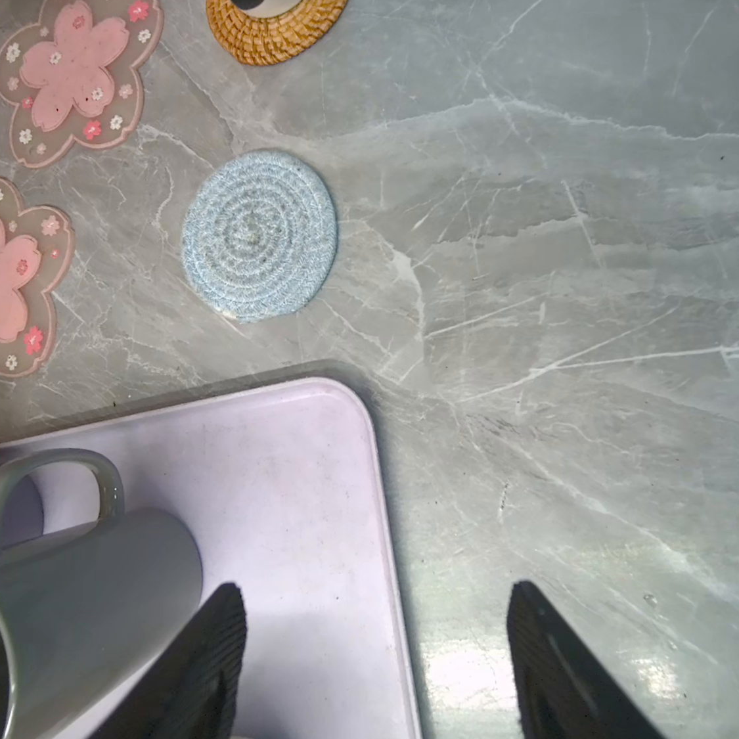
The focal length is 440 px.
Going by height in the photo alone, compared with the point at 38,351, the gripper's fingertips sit lower.
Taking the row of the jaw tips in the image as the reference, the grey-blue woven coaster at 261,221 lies above it.
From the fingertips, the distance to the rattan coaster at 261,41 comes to 33.0 centimeters.
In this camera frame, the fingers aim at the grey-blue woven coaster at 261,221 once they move up.
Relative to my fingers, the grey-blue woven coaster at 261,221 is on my left.
